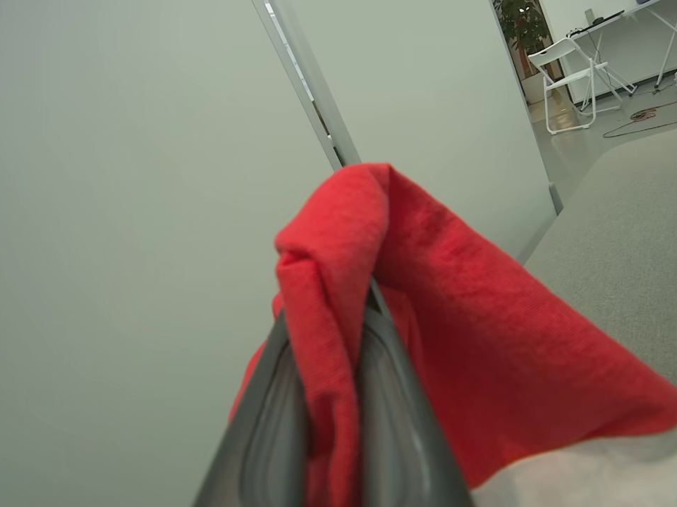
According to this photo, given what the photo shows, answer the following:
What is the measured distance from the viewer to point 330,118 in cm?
72.1

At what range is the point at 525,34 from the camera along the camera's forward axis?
10.746 feet

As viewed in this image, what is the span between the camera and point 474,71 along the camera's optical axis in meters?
1.093

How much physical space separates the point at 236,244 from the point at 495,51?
3.928ft

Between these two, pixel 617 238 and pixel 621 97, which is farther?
pixel 621 97

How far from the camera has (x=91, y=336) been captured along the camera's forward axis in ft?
1.405

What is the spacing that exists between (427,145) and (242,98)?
0.514m

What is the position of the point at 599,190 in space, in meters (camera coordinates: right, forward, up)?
(0.655, 0.859, 0.159)

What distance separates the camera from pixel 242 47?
1.960ft

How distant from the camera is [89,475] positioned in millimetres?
418

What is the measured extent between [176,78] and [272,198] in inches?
9.66

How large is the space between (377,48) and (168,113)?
1.838 ft

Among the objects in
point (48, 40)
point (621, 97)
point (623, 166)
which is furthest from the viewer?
point (621, 97)

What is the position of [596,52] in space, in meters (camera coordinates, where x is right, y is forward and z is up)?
(2.479, 3.185, 1.928)

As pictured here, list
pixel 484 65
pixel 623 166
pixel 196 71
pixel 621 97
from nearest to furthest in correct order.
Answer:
pixel 196 71 < pixel 623 166 < pixel 484 65 < pixel 621 97

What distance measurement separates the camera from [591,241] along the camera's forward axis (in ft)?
2.219

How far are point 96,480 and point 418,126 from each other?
94.4cm

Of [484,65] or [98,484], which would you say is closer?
[98,484]

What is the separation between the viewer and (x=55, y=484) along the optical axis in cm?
39.4

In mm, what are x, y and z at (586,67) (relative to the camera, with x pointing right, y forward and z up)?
(2299, 3100, 1723)

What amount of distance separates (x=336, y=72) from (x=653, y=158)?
0.830 m

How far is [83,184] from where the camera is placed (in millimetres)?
427
